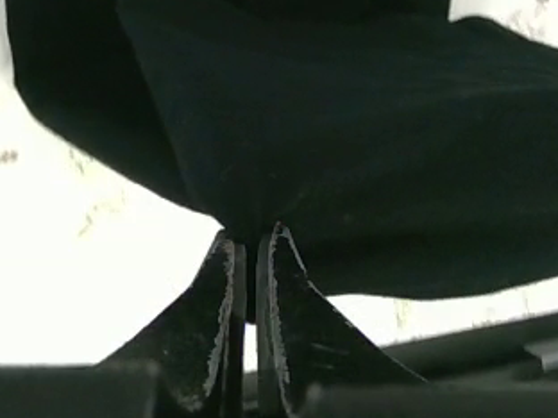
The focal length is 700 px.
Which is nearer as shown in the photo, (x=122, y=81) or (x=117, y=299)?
(x=122, y=81)

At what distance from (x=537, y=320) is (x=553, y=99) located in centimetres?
35.1

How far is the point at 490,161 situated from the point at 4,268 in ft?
0.805

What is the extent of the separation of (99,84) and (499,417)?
0.306 metres

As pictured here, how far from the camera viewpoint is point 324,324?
0.312ft

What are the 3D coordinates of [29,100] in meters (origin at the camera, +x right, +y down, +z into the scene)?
(-0.116, -0.050, 0.319)

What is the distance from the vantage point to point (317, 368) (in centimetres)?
8.0

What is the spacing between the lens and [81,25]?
1.037ft

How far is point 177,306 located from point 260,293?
0.047ft

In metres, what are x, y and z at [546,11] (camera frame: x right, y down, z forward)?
(0.173, -0.128, 0.449)

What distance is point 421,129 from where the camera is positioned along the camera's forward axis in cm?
19.7

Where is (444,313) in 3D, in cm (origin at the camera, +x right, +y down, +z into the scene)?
(11.2, 7.0, 48.4)

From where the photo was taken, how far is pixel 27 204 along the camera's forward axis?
1.125 feet

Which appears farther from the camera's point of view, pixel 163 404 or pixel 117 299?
pixel 117 299

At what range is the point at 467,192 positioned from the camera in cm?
21.1

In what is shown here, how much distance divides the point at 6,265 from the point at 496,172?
24.4 cm

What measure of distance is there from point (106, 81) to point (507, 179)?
0.187 metres

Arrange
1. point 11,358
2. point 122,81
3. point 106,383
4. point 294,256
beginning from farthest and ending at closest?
1. point 11,358
2. point 122,81
3. point 294,256
4. point 106,383

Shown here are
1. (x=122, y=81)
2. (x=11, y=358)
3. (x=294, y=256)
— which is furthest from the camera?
(x=11, y=358)

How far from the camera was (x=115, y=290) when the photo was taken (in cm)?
37.6

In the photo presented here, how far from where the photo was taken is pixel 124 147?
0.309 m

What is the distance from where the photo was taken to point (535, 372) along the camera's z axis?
0.534 meters
